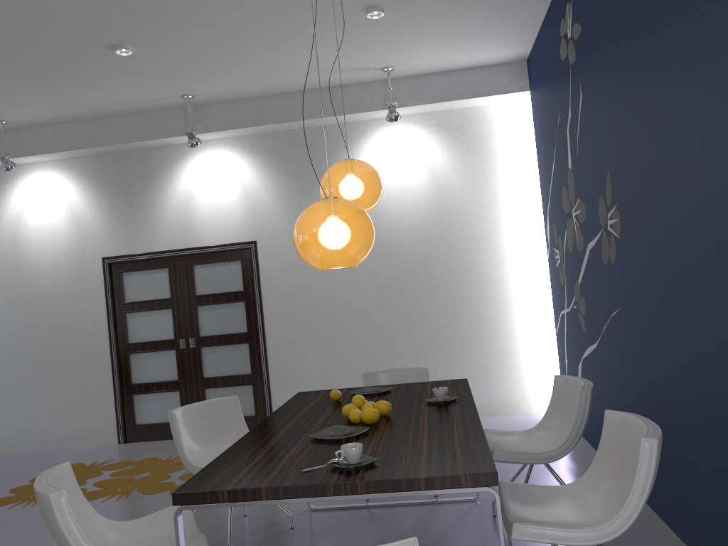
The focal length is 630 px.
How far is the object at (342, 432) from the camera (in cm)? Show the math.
Edge pixels: (313, 433), (363, 432)
Real size ≈ 22.8 cm
Size in the image = √((363 − 313)² + (433 − 432)²) = 50 px
Depth = focal length × real size / size in the image = 630 × 22.8 / 50 = 287.3 cm
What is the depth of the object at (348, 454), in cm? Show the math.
Edge pixels: (335, 453), (361, 453)
Real size ≈ 9.8 cm
Size in the image = 361 − 335 = 26 px
Depth = focal length × real size / size in the image = 630 × 9.8 / 26 = 237.5 cm
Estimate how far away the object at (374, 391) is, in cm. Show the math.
Edge pixels: (350, 392), (392, 388)
Real size ≈ 26.0 cm
Size in the image = √((392 − 350)² + (392 − 388)²) = 42 px
Depth = focal length × real size / size in the image = 630 × 26.0 / 42 = 390.0 cm
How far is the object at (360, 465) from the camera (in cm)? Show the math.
Edge pixels: (333, 468), (376, 457)
Real size ≈ 16.2 cm
Size in the image = √((376 − 333)² + (468 − 457)²) = 44 px
Depth = focal length × real size / size in the image = 630 × 16.2 / 44 = 232.0 cm
